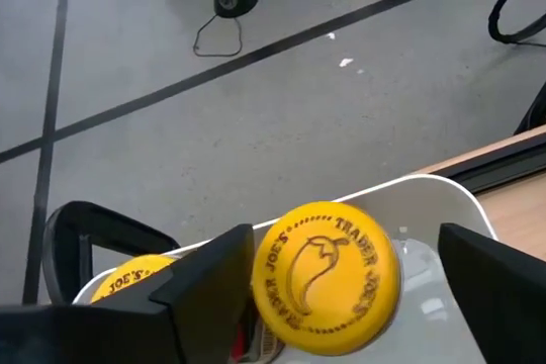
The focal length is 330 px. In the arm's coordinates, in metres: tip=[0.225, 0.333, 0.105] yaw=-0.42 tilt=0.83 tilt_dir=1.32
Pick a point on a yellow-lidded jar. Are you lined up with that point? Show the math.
Yellow-lidded jar: at (326, 278)
Where the gripper would land if lowered straight down: (343, 242)
Offset right in the picture: about -0.005 m
Offset up in the picture: about -0.013 m
Picture right, in the arm's axes = (cos(yaw), sin(yaw)) = (cos(-0.42), sin(-0.42)) = (0.913, -0.408)
Picture up, in the arm's axes = (-sin(yaw), cos(yaw)) = (0.408, 0.913)
Move = offset right * picture right + offset up * picture up = -0.005 * (0.913, -0.408) + (-0.013) * (0.408, 0.913) = (-0.010, -0.010) m
New position = tip + move = (0.225, 0.333) + (-0.010, -0.010) = (0.215, 0.323) m
Length of the move = sqrt((-0.010)^2 + (-0.010)^2) = 0.014 m
Lined up (within 0.02 m)? 0.014 < 0.02, so yes
